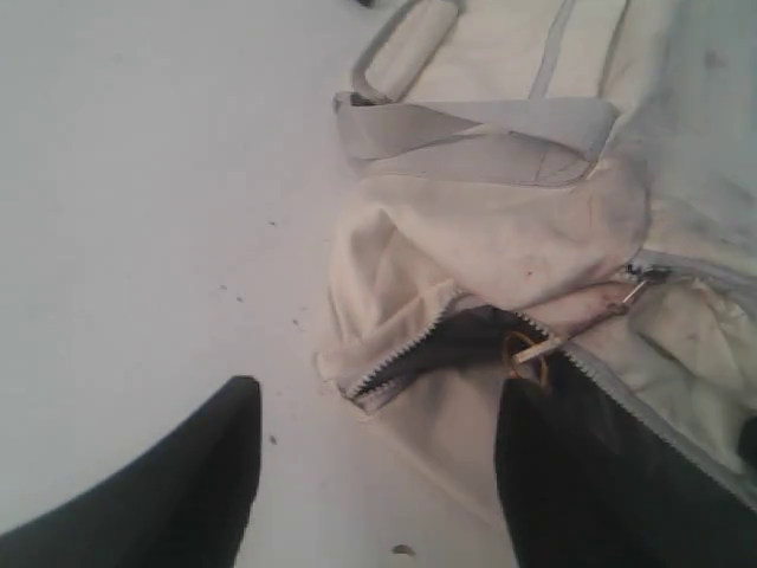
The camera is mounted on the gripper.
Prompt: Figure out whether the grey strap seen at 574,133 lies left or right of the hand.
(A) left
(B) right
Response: (B) right

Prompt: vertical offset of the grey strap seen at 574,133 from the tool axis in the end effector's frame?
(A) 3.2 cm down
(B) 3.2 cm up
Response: (B) 3.2 cm up

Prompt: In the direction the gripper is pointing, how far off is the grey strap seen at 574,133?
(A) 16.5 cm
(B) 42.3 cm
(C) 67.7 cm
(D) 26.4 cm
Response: (A) 16.5 cm

